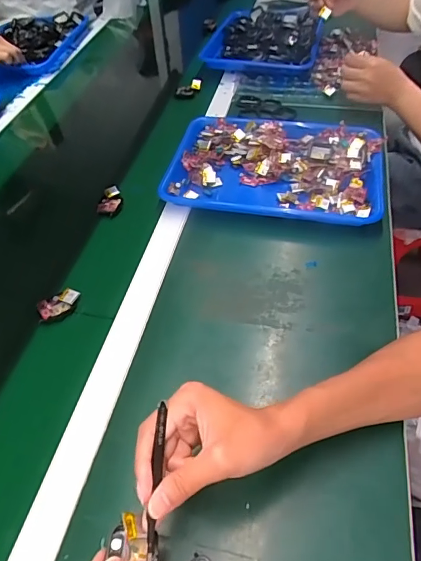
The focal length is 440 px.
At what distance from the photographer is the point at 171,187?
0.668 m

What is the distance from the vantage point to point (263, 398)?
0.475 m

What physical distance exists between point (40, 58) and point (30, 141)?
1.433ft

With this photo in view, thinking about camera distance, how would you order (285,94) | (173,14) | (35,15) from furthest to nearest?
(173,14), (35,15), (285,94)

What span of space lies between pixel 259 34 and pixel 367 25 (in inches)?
10.50

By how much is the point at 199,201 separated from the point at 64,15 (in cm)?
90.6

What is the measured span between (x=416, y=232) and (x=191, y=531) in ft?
3.070

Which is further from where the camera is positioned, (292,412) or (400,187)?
(400,187)

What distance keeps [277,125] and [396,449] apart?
1.867 ft

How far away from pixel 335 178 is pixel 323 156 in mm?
70

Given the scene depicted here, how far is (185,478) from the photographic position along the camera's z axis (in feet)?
1.074

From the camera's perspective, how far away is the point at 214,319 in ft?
1.784

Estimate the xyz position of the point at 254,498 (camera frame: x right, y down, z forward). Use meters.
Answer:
(0.040, 0.200, 0.403)

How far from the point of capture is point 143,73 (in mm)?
1832

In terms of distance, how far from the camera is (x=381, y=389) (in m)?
0.403

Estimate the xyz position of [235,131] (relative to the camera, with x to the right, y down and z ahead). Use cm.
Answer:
(4.5, -26.2, 77.0)

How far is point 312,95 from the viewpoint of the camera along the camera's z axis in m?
0.890

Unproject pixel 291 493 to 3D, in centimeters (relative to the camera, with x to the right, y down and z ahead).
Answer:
(7.5, 19.7, 40.3)

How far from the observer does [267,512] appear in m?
0.396

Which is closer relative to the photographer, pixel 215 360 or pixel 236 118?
pixel 215 360

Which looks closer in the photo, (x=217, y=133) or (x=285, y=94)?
(x=217, y=133)

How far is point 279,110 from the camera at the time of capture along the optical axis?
850mm

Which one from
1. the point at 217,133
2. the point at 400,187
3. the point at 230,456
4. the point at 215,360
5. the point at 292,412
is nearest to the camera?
the point at 230,456
